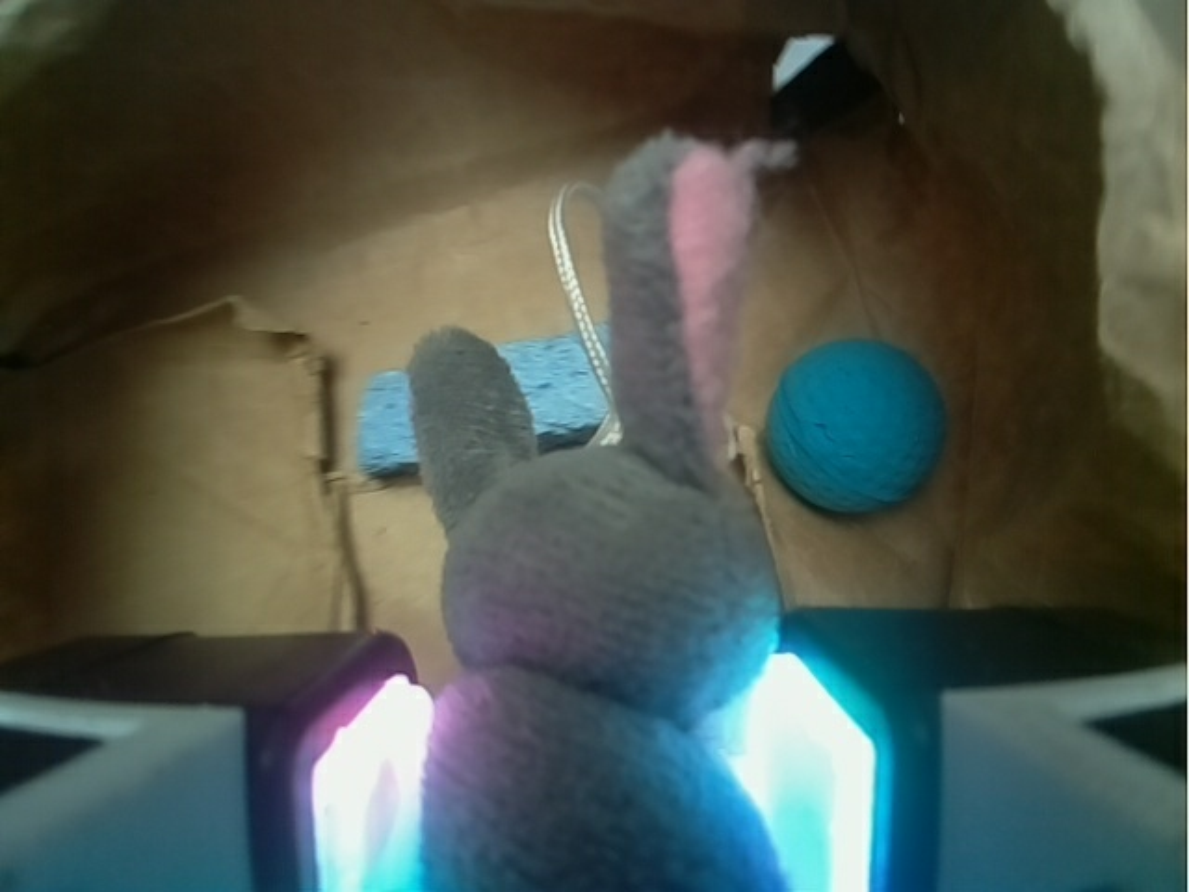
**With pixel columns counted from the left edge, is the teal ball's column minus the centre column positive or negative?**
positive

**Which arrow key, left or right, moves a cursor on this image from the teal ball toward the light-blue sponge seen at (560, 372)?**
left

